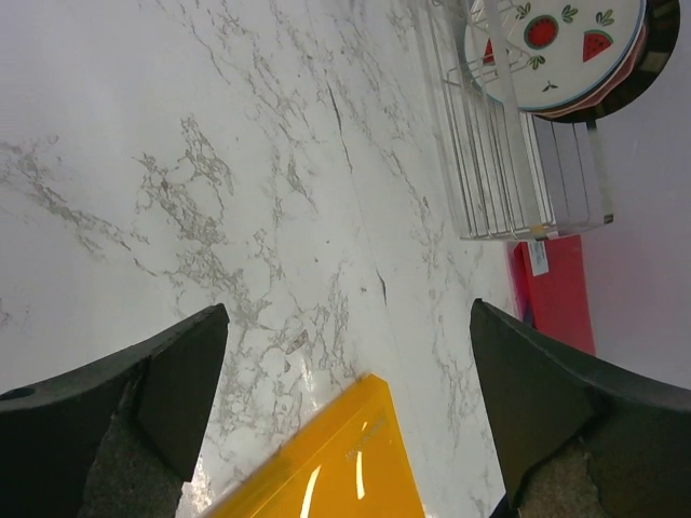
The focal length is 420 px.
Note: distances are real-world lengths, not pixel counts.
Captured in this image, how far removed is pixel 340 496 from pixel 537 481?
11.33 inches

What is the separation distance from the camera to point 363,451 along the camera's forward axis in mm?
353

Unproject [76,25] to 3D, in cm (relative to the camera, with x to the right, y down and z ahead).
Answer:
(-16.7, -14.2, 25.3)

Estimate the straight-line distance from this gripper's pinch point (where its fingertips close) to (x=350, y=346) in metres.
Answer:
0.238

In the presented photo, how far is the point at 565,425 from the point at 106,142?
28.1 cm

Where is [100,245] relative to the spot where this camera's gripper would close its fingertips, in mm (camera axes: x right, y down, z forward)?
(-147, -28, 100)

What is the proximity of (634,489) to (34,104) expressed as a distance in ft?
1.001

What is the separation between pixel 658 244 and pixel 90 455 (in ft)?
2.952

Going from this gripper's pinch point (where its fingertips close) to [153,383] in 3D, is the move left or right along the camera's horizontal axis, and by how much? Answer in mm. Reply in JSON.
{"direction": "left", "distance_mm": 42}

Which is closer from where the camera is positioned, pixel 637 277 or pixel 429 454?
pixel 429 454

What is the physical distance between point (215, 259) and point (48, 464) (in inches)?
9.65

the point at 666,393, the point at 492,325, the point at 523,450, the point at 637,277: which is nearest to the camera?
the point at 666,393

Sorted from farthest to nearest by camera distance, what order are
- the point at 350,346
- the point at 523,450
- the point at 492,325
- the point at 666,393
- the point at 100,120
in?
the point at 350,346 → the point at 100,120 → the point at 492,325 → the point at 523,450 → the point at 666,393

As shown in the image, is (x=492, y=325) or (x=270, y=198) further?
(x=270, y=198)

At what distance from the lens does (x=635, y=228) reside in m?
0.764

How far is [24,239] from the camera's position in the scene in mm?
224

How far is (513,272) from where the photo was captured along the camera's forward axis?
627mm

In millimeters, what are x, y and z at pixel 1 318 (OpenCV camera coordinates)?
(-178, 30, 213)

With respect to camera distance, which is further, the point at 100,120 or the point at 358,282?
the point at 358,282

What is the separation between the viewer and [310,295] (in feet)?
1.165

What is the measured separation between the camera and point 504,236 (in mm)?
551

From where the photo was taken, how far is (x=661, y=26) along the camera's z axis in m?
0.554

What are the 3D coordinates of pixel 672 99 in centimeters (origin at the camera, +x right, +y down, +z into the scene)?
(52.7, -26.5, 68.9)

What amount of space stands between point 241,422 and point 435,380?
0.237 meters

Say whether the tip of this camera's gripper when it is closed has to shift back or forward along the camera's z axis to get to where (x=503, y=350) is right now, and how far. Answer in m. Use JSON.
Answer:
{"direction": "back", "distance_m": 0.033}

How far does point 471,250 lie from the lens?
0.551 m

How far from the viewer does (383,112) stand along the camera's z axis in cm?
45.9
